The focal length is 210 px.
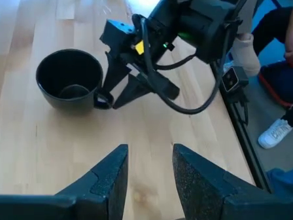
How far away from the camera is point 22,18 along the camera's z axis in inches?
20.24

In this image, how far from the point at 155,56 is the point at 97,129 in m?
0.173

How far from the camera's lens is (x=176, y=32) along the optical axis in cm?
33.6

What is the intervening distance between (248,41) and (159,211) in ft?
3.940

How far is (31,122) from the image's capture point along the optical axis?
15.00 inches

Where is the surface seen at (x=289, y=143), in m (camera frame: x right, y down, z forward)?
(0.879, 0.208, 1.359)

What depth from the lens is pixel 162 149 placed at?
405 mm

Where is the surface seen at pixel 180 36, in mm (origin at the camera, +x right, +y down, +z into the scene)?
(51, -113, 332)

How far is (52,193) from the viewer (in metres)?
0.327

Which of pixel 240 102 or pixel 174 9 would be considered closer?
pixel 174 9

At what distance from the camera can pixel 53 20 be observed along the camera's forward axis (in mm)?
530

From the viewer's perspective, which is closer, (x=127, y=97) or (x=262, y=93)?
(x=127, y=97)

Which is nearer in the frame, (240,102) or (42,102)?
(42,102)

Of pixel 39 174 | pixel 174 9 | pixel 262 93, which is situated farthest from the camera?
pixel 262 93

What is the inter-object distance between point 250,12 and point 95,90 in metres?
1.095

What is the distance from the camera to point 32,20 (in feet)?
1.695

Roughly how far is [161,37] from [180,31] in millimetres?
29

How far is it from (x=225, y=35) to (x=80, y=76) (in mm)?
269

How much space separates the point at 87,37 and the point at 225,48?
0.348 m

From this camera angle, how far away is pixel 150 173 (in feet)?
1.237

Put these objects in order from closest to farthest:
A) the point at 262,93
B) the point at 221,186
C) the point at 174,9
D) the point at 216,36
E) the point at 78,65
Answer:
the point at 221,186
the point at 216,36
the point at 174,9
the point at 78,65
the point at 262,93

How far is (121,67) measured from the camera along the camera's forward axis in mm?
383

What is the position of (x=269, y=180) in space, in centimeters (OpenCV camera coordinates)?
(24.3, 14.1, 43.4)
